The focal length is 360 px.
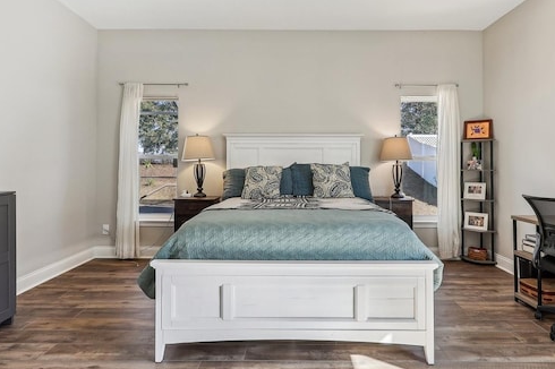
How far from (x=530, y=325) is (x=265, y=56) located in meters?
3.81

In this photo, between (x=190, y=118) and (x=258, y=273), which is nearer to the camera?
(x=258, y=273)

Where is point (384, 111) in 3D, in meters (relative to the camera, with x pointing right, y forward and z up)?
(1.35, 4.47, 0.92)

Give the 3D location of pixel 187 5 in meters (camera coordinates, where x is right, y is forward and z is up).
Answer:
(-0.94, 3.79, 1.89)

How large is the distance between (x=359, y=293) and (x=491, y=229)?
2954mm

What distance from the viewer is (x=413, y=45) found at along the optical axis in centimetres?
439

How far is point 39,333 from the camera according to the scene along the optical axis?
103 inches

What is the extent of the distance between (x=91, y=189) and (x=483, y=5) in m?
4.96

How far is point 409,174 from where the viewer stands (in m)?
4.63

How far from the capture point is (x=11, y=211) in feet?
8.88

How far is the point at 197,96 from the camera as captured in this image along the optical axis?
15.1ft

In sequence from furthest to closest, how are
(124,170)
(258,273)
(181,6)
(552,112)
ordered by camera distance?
(124,170) > (181,6) > (552,112) > (258,273)

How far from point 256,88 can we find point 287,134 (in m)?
0.71

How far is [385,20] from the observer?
4.08 metres

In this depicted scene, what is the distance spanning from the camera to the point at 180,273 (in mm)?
2164

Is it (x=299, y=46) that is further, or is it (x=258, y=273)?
(x=299, y=46)

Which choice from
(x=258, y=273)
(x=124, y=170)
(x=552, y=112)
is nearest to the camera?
(x=258, y=273)

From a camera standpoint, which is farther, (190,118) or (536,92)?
(190,118)

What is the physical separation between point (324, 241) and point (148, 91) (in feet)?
11.3

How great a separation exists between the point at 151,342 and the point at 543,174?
142 inches

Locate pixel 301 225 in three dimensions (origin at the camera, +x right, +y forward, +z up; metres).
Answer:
(0.16, 2.27, -0.25)

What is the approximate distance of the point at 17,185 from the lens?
3.39 m

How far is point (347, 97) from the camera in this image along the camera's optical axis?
4.48 m
